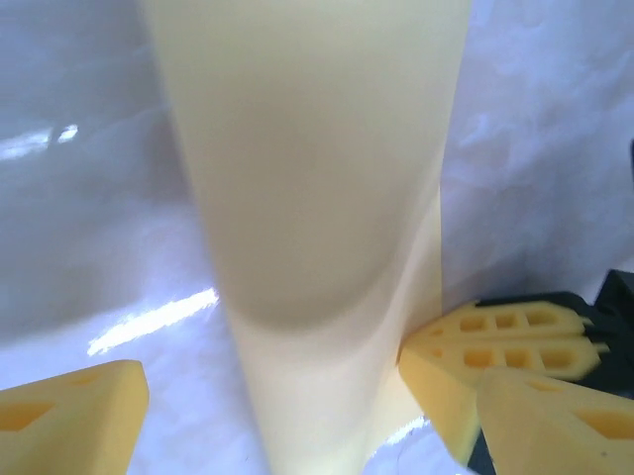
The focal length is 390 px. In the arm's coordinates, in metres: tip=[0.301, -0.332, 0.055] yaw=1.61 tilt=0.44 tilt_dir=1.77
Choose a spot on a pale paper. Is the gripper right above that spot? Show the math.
Pale paper: at (311, 104)
Where the gripper would land: (262, 305)
Offset right in the picture: about 0.016 m
Offset up in the picture: about 0.061 m
Picture right, in the arm's axes = (cos(yaw), sin(yaw)) = (cos(1.61), sin(1.61)) = (-0.039, 0.999)
Picture up, in the arm's axes = (-sin(yaw), cos(yaw)) = (-0.999, -0.039)
Move = offset right * picture right + offset up * picture up = 0.016 * (-0.039, 0.999) + 0.061 * (-0.999, -0.039) = (-0.062, 0.014) m
New position = tip + move = (0.301, -0.332) + (-0.062, 0.014) = (0.239, -0.318) m
Length of the move = sqrt((-0.062)^2 + 0.014^2) = 0.064 m
Lined up (within 0.02 m)? 0.064 >= 0.02, so no
